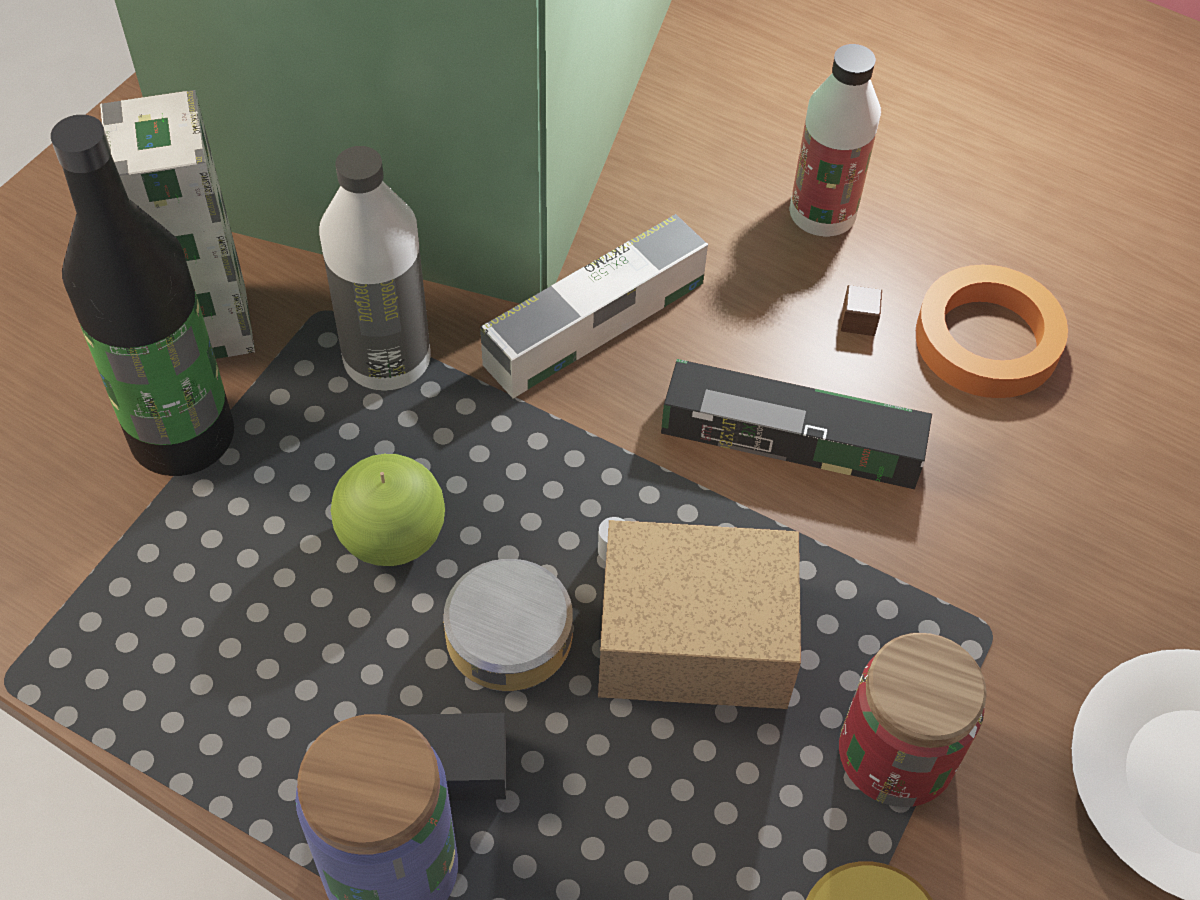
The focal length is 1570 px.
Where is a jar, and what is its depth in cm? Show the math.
Pixel: (912, 719)
Edge pixels: (856, 692), (968, 747)
Size in pixels = √((968 - 856)² + (747 - 692)²) = 125 px
Physical size ≈ 7.2 cm
Distance = focal length · physical size / size in pixels = 1570 · 7.2 / 125 = 90.4 cm
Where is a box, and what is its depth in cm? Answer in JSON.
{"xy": [184, 203], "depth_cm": 104.4}
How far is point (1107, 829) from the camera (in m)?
0.976
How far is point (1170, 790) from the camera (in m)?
1.004
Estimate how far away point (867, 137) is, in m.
1.183
